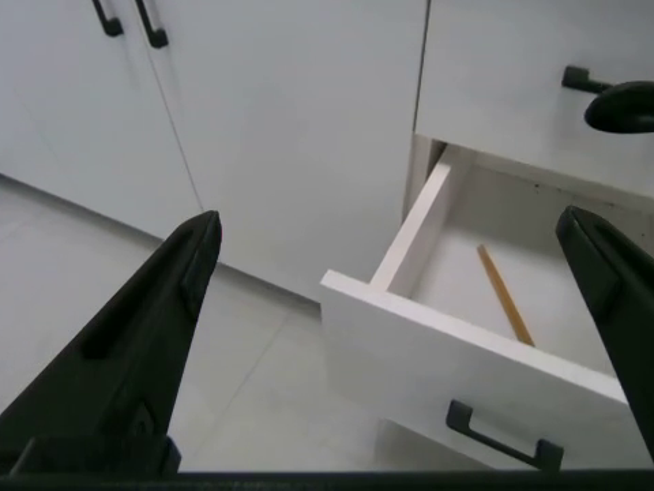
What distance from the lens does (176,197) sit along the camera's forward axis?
0.825 m

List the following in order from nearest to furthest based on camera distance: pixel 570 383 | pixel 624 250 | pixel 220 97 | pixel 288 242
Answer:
pixel 624 250 → pixel 570 383 → pixel 220 97 → pixel 288 242

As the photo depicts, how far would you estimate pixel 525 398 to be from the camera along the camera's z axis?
347 millimetres

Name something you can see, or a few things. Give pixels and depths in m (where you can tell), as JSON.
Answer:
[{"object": "thin chopstick", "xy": [506, 295], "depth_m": 0.552}, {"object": "black spoon", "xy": [647, 105]}]

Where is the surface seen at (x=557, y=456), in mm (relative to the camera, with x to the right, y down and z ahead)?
(200, 183, 366)

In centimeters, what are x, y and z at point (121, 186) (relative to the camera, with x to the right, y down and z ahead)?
(-39.3, -11.4, 89.0)

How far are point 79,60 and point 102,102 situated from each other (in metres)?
0.067

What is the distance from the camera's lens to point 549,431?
36.2cm

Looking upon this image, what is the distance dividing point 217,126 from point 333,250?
0.827ft

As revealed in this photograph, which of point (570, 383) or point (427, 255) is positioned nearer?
point (570, 383)

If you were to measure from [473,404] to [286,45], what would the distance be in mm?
427

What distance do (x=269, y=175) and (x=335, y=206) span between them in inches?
4.40

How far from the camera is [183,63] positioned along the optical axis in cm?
60.3

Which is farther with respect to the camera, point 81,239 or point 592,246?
point 81,239

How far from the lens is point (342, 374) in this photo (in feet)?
1.560

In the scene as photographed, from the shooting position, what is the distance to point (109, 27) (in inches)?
23.77

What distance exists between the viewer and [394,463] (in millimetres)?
734

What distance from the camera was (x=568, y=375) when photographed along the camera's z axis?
30.9 cm
